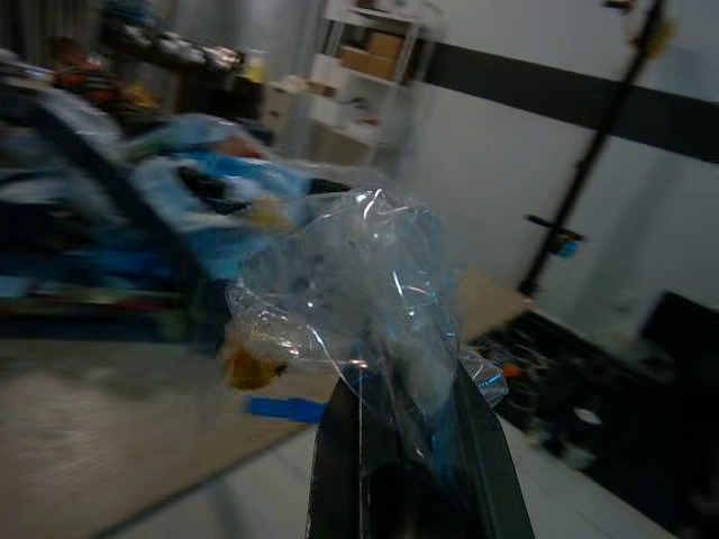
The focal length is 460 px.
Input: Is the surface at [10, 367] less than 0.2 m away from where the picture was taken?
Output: Nope.
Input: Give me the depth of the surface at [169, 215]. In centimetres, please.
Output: Approx. 32.2 cm.
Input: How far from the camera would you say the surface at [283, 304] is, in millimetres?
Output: Approx. 106 mm.
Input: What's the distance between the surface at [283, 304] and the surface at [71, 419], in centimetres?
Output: Approx. 19.8 cm.
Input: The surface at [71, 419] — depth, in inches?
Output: Approx. 9.2 in.
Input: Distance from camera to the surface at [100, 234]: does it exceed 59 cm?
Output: Nope.
